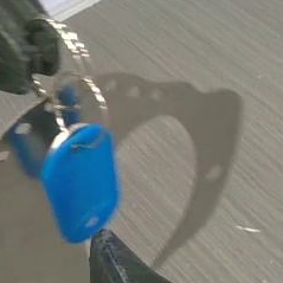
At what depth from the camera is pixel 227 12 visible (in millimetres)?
808

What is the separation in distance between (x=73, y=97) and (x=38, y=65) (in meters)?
0.013

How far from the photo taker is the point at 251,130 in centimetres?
67.1

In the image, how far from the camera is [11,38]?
4.75 inches

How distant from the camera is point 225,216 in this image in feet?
1.958

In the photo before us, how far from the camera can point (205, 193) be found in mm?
614

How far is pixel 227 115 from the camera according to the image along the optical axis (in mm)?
687

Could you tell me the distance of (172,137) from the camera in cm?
66.2

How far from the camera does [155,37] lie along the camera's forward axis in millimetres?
774

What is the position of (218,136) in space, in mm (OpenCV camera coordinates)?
(91, -5, 665)

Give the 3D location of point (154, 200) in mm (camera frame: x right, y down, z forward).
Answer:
(13, 69, 606)

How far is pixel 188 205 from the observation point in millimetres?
604

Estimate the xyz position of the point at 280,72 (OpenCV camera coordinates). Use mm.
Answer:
(178, -89, 732)

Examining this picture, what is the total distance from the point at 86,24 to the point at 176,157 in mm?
280
